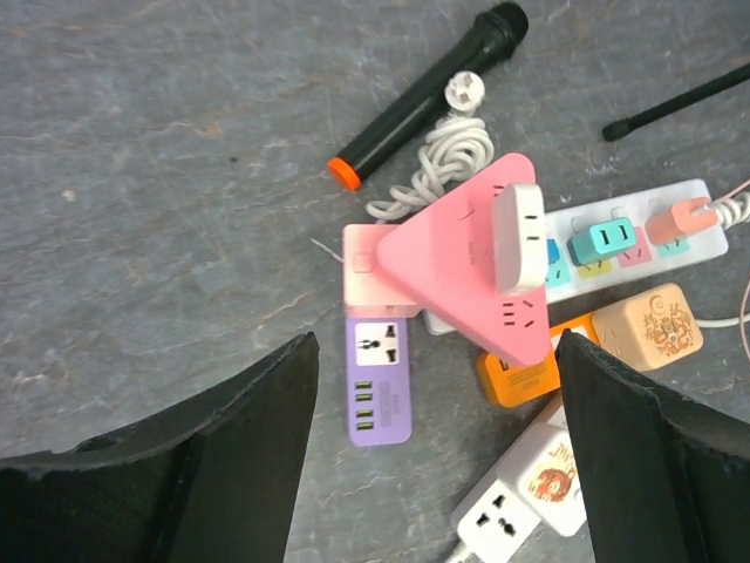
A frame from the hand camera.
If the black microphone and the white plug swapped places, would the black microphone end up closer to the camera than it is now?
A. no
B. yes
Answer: B
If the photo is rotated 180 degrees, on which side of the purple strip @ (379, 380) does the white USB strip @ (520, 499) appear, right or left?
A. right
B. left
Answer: B
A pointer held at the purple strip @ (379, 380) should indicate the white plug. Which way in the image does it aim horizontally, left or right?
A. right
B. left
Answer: A
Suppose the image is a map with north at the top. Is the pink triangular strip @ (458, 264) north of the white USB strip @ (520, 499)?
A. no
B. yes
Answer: B
